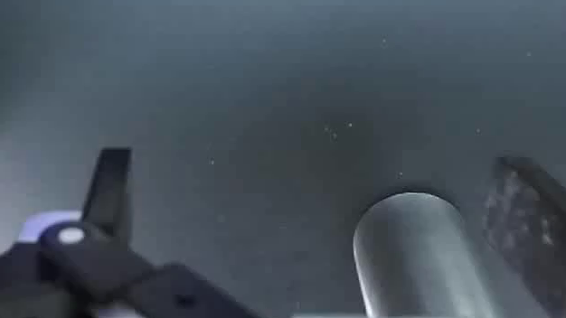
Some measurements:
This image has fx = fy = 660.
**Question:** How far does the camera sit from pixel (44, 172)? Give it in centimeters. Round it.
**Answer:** 58

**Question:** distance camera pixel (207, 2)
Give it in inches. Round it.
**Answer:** 21

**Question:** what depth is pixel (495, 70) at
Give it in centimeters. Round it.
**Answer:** 54

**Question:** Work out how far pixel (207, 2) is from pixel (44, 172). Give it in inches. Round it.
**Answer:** 9

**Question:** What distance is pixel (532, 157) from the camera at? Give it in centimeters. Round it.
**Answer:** 57

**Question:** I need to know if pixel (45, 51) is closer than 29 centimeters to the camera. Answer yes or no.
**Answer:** no

